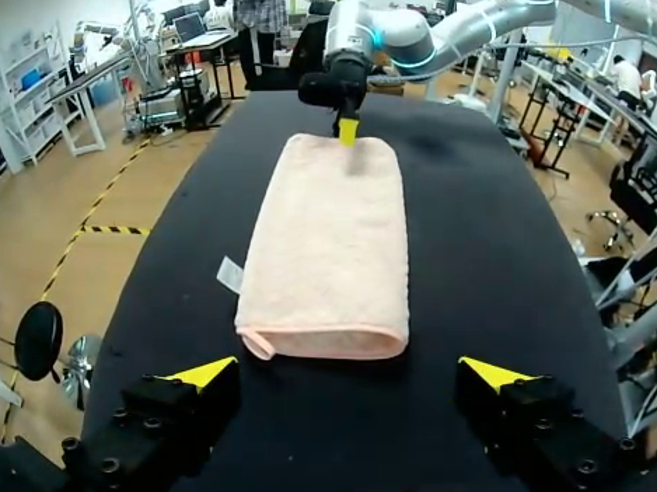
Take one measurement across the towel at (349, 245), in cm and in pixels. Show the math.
Actual size ≈ 17.5 cm
Edge pixels: (250, 245), (406, 245)
Apparent size = 406 − 250 = 156 px
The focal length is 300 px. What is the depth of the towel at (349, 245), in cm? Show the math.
Distance = focal length × actual size / apparent size = 300 × 17.5 / 156 = 33.7 cm
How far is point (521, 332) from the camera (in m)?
0.302
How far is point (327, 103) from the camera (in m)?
0.449
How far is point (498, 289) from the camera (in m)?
0.342
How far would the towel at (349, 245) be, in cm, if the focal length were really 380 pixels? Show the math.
Distance = focal length × actual size / apparent size = 380 × 17.5 / 156 = 42.6 cm
